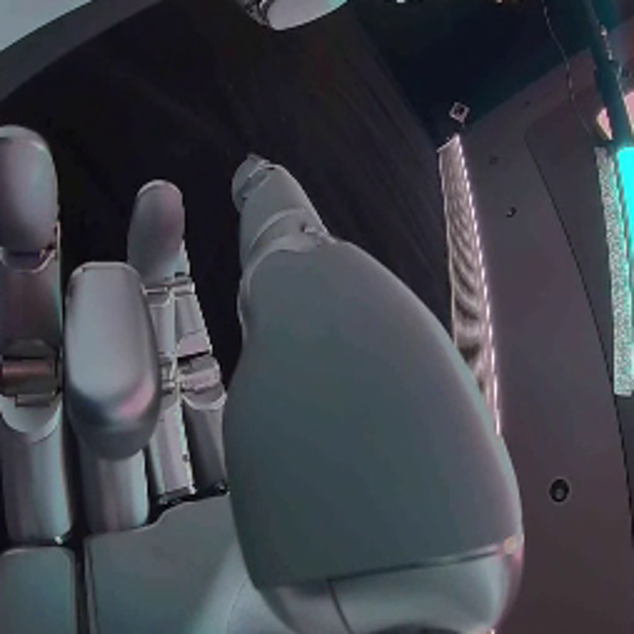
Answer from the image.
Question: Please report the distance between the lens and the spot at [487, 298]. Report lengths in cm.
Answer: About 202.8 centimeters.

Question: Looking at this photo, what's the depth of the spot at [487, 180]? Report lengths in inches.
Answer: About 95.2 inches.

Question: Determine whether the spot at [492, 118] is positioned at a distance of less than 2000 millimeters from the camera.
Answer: No.

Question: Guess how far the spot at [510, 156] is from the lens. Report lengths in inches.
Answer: About 92.6 inches.

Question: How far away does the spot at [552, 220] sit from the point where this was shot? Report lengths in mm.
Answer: About 1902 millimeters.

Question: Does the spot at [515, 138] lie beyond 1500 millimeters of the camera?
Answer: Yes.

